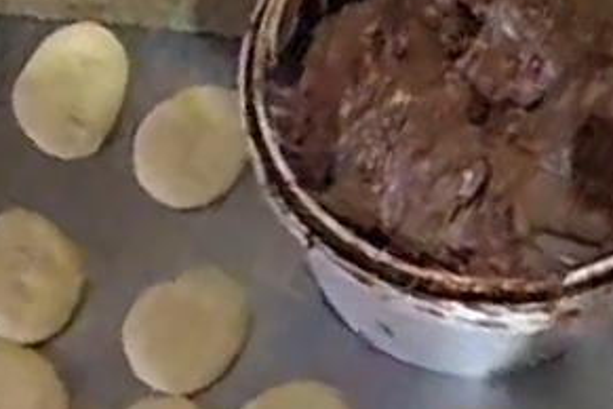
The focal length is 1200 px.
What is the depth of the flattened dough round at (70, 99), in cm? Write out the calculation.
Opposite edges: (72, 23), (71, 160)
True size ≈ 8.3 cm
Apparent size = √((72 − 71)² + (160 − 23)²) = 137 px
Depth = focal length × true size / apparent size = 1200 × 8.3 / 137 = 72.7 cm
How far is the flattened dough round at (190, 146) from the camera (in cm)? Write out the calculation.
Opposite edges: (189, 86), (189, 210)
True size ≈ 7.4 cm
Apparent size = 210 − 86 = 124 px
Depth = focal length × true size / apparent size = 1200 × 7.4 / 124 = 71.6 cm
